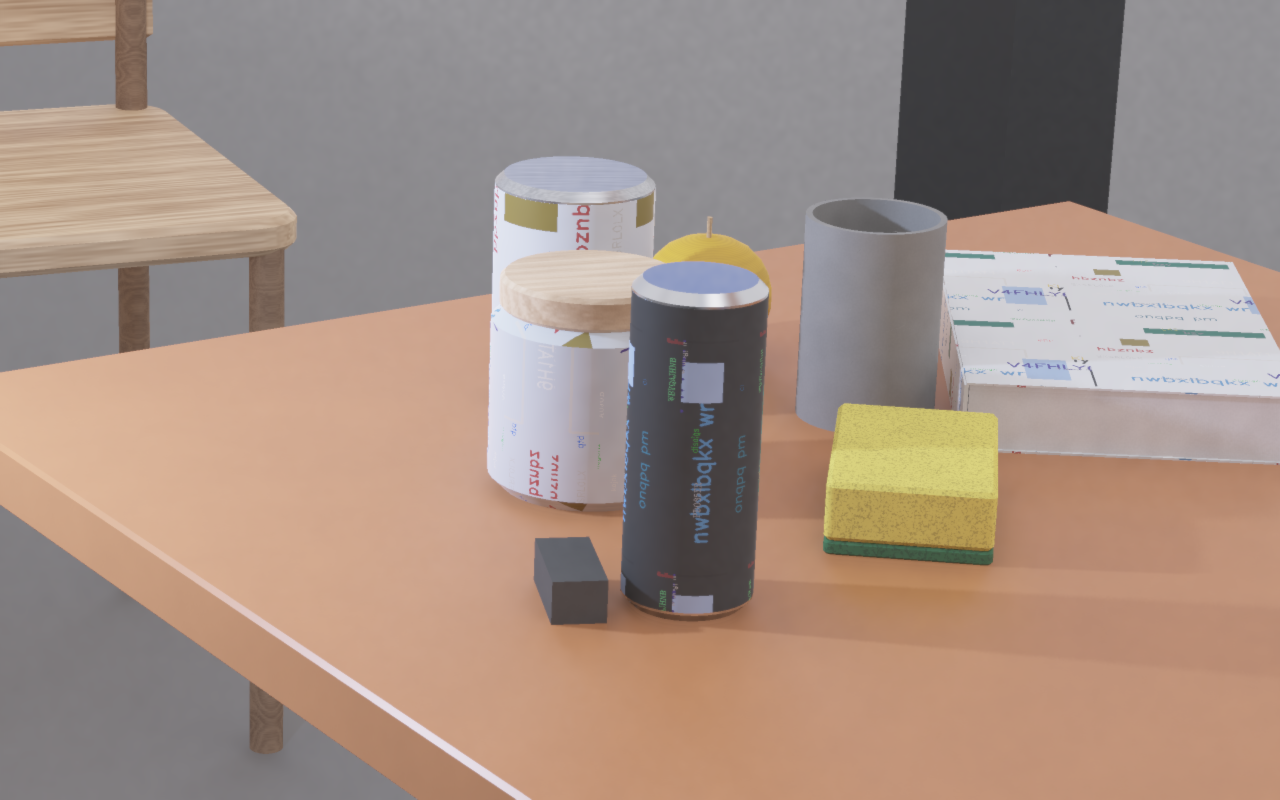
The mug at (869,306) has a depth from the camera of 1.48 m.
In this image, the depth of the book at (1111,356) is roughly 1.52 m.
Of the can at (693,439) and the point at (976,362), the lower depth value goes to the can at (693,439).
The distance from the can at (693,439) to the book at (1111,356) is 0.34 m.
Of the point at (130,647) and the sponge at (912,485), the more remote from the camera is the point at (130,647).
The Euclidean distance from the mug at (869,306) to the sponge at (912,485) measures 0.16 m.
